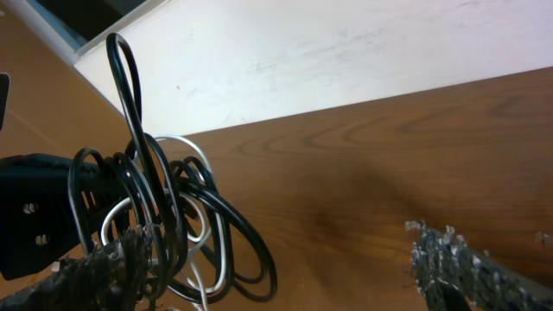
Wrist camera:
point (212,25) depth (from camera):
60 centimeters
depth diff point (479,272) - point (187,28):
-57 centimeters
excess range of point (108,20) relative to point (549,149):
43 centimeters
